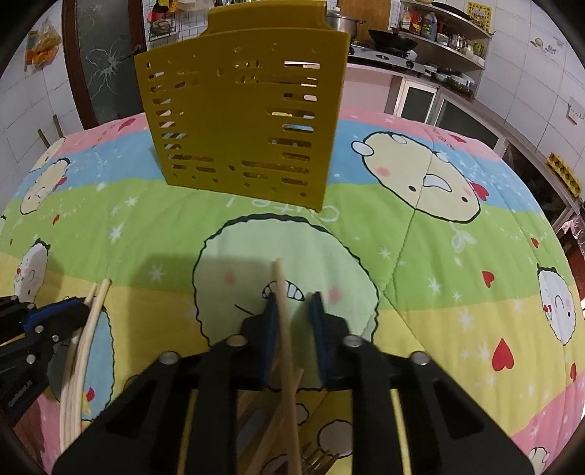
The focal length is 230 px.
**Question:** If I'm looking through this camera, how far away is the surface at x=255, y=416? Answer in m. Digits only.
**Answer:** 0.085

**Question:** How far off is the surface at x=116, y=187 from whoever took this picture? Answer in m. Digits only.
**Answer:** 0.181

**Question:** What's the range from the camera to the surface at x=176, y=268? Answer in m. Digits only.
**Answer:** 0.132

